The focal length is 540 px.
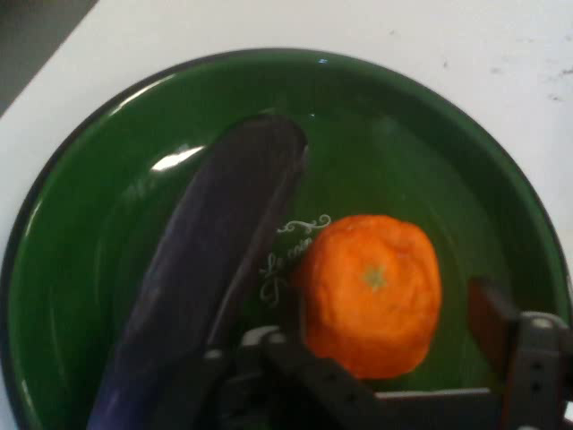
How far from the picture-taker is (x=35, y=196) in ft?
0.704

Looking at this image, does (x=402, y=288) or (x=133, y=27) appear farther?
(x=133, y=27)

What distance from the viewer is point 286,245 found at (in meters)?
0.247

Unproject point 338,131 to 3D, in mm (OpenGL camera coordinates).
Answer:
(26, 42, -273)

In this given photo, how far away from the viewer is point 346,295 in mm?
173

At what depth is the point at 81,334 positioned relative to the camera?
215mm

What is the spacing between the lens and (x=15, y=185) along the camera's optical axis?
249 millimetres

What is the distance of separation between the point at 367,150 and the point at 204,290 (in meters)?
0.130

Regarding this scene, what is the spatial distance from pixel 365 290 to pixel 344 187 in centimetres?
9.7

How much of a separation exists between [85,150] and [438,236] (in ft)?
0.533

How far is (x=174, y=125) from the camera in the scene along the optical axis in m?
0.253

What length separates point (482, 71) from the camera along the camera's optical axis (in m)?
0.315

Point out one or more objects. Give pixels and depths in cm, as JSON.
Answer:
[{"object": "dark purple eggplant", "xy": [215, 261], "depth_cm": 18.1}, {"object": "orange", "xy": [372, 290], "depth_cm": 17.5}, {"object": "green plate", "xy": [375, 152], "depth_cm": 27.0}]

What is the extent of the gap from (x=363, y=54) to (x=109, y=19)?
142mm

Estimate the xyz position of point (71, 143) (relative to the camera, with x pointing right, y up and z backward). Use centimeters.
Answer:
(-8.9, 2.9, -22.6)

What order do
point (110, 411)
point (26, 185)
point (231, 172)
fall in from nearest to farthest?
point (110, 411) < point (231, 172) < point (26, 185)

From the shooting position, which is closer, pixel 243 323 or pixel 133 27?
pixel 243 323

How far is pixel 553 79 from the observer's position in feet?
1.047
